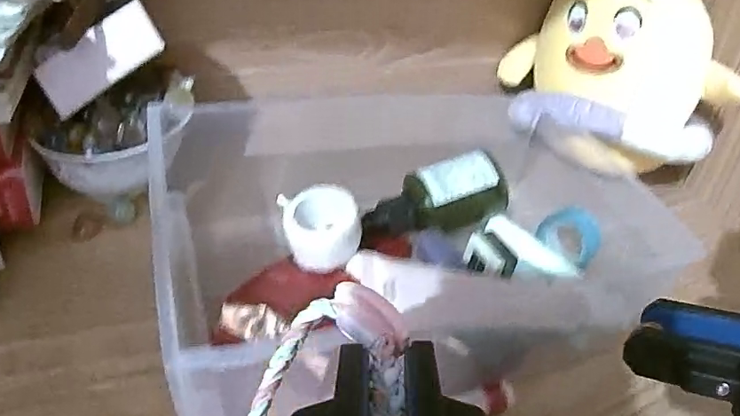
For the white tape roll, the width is 1.5 inches.
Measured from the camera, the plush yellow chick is 14.2 inches away.
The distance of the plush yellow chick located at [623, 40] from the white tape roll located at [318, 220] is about 10.3 inches.
